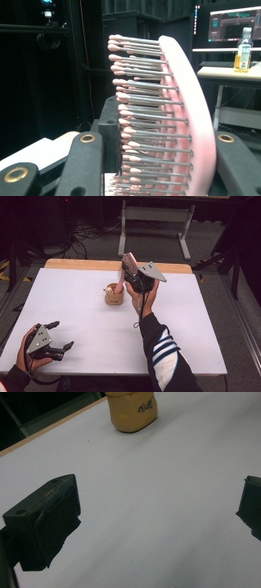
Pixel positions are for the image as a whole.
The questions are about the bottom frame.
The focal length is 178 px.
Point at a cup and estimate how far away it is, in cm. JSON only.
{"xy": [133, 411], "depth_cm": 27.3}
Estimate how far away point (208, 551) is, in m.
0.14
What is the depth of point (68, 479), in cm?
8.8
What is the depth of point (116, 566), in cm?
14.2
